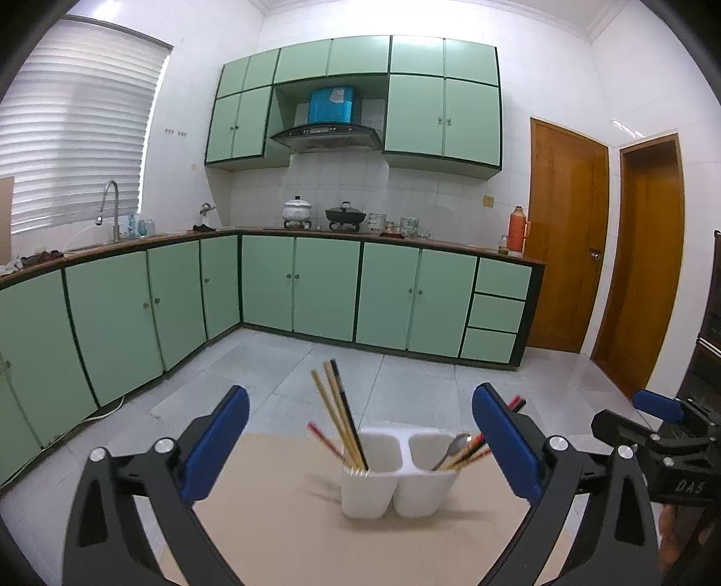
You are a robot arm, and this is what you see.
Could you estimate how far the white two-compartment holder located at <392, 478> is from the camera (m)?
0.259 m
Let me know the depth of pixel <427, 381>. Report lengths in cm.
156.3 cm
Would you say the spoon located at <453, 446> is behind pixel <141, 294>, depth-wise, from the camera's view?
Nope
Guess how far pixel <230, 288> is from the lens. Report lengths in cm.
186.1 cm
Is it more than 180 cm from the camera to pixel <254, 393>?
Nope
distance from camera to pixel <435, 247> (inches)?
62.5 in
